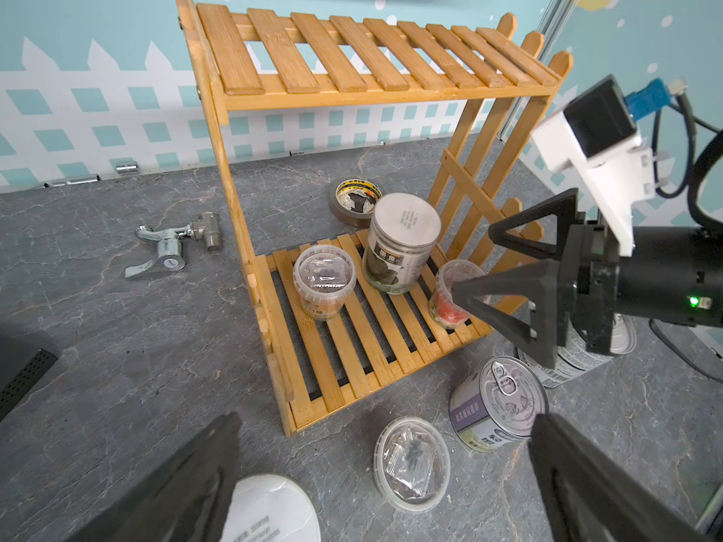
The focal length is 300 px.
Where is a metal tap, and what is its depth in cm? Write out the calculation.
Pixel: (168, 260)
Edges: (168, 228), (176, 270)
Size in pixels = sqrt((176 - 168)^2 + (270 - 228)^2) = 43 px
Real size: about 5.6 cm
Depth = focal length * real size / size in pixels = 300 * 5.6 / 43 = 39.1 cm
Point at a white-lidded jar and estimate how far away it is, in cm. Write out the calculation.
Pixel: (406, 221)
Edges: (380, 290), (416, 196)
Size in pixels = sqrt((416 - 380)^2 + (290 - 196)^2) = 101 px
Real size: about 12.2 cm
Depth = focal length * real size / size in pixels = 300 * 12.2 / 101 = 36.2 cm
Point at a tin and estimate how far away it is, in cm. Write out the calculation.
Pixel: (496, 403)
Edges: (460, 437), (537, 377)
Size in pixels = sqrt((537 - 460)^2 + (437 - 377)^2) = 98 px
Real size: about 10.5 cm
Depth = focal length * real size / size in pixels = 300 * 10.5 / 98 = 32.1 cm
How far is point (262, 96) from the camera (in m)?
0.163
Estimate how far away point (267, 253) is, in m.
0.433
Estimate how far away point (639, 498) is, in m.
0.062
